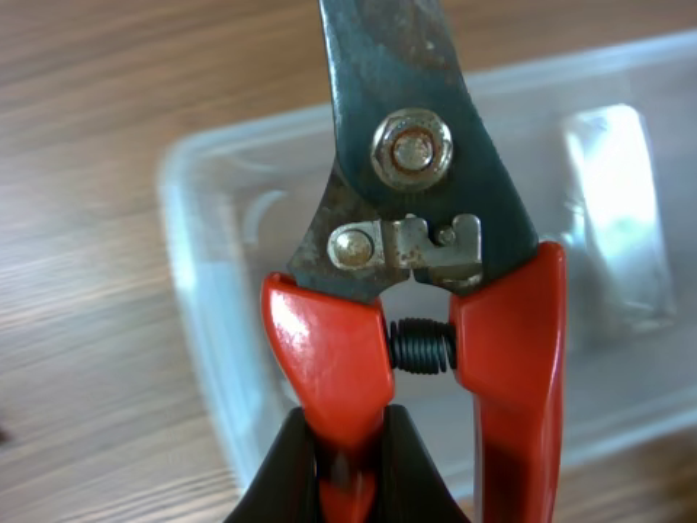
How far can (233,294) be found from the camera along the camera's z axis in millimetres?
296

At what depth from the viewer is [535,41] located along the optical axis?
311 mm

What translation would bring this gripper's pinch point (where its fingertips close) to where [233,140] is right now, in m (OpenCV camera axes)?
(-0.071, -0.109, 0.198)

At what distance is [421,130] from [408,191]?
0.010 meters

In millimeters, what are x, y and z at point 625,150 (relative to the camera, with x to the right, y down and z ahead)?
(190, -76, 320)

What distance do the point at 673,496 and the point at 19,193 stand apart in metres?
0.480

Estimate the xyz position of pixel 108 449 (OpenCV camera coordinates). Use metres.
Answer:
(-0.149, 0.117, 0.290)

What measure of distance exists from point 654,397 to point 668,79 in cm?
22.2

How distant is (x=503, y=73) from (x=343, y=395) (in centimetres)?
28.9

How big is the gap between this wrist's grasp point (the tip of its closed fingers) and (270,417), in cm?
22.1

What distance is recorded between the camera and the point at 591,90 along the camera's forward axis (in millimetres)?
316

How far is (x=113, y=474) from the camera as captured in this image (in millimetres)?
291

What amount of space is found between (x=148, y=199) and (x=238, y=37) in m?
0.115

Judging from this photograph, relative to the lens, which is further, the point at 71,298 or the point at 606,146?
the point at 606,146

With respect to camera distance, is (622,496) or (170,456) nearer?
(170,456)

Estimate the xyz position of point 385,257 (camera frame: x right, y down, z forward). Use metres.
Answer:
(0.006, -0.001, 0.082)

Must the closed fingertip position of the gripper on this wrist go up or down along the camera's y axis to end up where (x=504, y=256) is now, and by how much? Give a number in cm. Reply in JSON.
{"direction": "up", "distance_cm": 3.5}

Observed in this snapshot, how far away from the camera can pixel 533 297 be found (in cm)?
8.2

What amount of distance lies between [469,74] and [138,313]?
260 millimetres

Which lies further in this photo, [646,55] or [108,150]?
[646,55]

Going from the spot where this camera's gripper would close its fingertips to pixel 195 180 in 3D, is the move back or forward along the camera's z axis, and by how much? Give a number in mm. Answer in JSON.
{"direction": "forward", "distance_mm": 196}

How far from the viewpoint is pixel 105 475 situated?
0.291m

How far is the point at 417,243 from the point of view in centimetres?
8.1

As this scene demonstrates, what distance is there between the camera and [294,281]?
87 millimetres

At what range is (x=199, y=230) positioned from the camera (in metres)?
0.292
